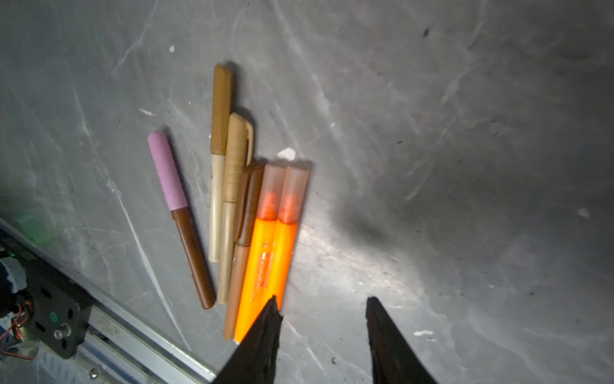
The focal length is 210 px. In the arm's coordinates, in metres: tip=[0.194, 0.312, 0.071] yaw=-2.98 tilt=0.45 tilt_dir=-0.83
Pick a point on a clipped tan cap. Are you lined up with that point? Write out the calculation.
Clipped tan cap: at (236, 149)
Where the gripper would land: (340, 253)
Gap right in the picture ~ -0.072 m
Gap up in the picture ~ 0.068 m
Picture right, in the arm's axes = (cos(yaw), sin(yaw)) = (cos(-2.98), sin(-2.98)) = (-0.987, -0.161)
Picture up, in the arm's axes = (-sin(yaw), cos(yaw)) = (0.161, -0.987)
Move = gap right * picture right + gap up * picture up = -0.072 * (-0.987, -0.161) + 0.068 * (0.161, -0.987) = (0.082, -0.056) m
Goal = tip + move = (0.194, 0.312) + (0.082, -0.056) = (0.276, 0.256) m
Length of the move = sqrt(0.082**2 + (-0.056)**2) = 0.099 m
Lined up (within 0.02 m)? 0.099 >= 0.02, so no
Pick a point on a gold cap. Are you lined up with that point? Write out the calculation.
Gold cap: at (221, 106)
Where the gripper would land: (340, 253)
Gap right in the picture ~ -0.079 m
Gap up in the picture ~ 0.095 m
Picture right, in the arm's axes = (cos(yaw), sin(yaw)) = (cos(-2.98), sin(-2.98)) = (-0.987, -0.161)
Picture up, in the arm's axes = (-sin(yaw), cos(yaw)) = (0.161, -0.987)
Move = gap right * picture right + gap up * picture up = -0.079 * (-0.987, -0.161) + 0.095 * (0.161, -0.987) = (0.093, -0.081) m
Goal = tip + move = (0.194, 0.312) + (0.093, -0.081) = (0.287, 0.231) m
Length of the move = sqrt(0.093**2 + (-0.081)**2) = 0.123 m
Lined up (within 0.02 m)? 0.123 >= 0.02, so no
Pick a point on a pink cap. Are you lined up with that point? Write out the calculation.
Pink cap: at (166, 170)
Where the gripper would land: (340, 253)
Gap right in the picture ~ -0.135 m
Gap up in the picture ~ 0.054 m
Picture right, in the arm's axes = (cos(yaw), sin(yaw)) = (cos(-2.98), sin(-2.98)) = (-0.987, -0.161)
Picture up, in the arm's axes = (-sin(yaw), cos(yaw)) = (0.161, -0.987)
Move = gap right * picture right + gap up * picture up = -0.135 * (-0.987, -0.161) + 0.054 * (0.161, -0.987) = (0.142, -0.032) m
Goal = tip + move = (0.194, 0.312) + (0.142, -0.032) = (0.336, 0.280) m
Length of the move = sqrt(0.142**2 + (-0.032)**2) = 0.146 m
Lined up (within 0.02 m)? 0.146 >= 0.02, so no
